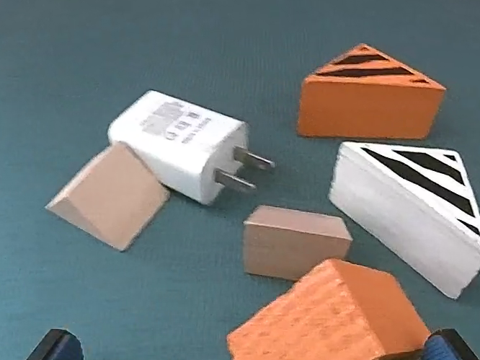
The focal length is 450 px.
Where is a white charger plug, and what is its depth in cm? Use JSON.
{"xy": [181, 143], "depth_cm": 15.0}
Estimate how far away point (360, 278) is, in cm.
11.7
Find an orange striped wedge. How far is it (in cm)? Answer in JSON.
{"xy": [368, 97], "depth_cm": 16.9}
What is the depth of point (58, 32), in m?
0.246
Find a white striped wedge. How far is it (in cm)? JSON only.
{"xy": [418, 213], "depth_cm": 13.2}
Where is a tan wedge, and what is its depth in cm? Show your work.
Pixel: (109, 205)
Edge pixels: (83, 231), (145, 165)
Size in pixels = sqrt((145 - 83)^2 + (231 - 165)^2) = 91 px
Physical size ≈ 3.2 cm
Depth = focal length * physical size / size in pixels = 450 * 3.2 / 91 = 15.8 cm
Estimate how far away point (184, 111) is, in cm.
16.1
